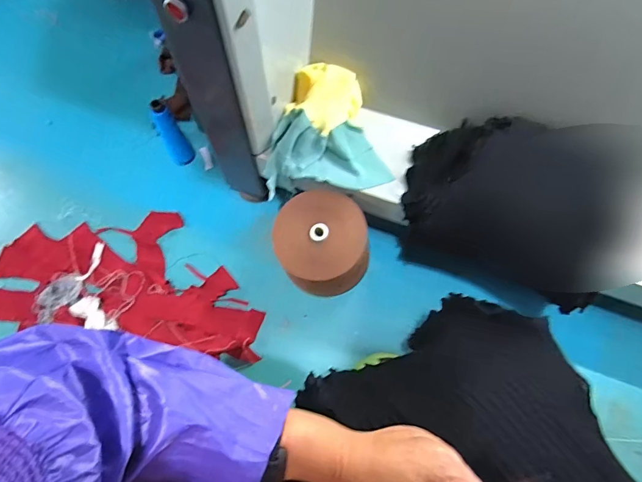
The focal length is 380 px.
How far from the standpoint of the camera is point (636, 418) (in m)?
0.74

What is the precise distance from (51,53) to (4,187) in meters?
0.49

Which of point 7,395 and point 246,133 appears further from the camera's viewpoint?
point 246,133

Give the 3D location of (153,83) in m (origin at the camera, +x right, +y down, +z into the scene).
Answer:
(-0.528, -0.495, 1.200)

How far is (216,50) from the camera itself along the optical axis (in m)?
0.53

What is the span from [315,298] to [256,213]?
234mm

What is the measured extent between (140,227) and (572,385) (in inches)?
33.19

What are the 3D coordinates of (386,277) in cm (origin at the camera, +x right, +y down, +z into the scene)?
(13.8, 7.8, 81.2)

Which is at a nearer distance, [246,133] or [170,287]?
[246,133]

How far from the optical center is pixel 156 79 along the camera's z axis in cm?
121.3

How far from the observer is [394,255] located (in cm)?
84.7

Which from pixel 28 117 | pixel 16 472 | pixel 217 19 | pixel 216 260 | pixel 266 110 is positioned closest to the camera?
pixel 16 472

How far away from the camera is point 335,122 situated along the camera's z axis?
2.269ft

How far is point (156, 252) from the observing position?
0.84 metres

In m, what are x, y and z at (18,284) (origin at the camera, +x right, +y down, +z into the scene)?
(-0.658, 0.093, 0.831)

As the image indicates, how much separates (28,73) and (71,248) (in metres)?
0.65

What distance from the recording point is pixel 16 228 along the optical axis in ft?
3.08

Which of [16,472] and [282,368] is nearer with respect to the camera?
[16,472]

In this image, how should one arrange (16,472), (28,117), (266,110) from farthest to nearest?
(28,117)
(266,110)
(16,472)

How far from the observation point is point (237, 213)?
87.0 centimetres

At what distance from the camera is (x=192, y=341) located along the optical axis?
0.73m

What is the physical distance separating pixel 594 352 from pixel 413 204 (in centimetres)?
68.7

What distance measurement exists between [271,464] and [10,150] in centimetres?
110.3
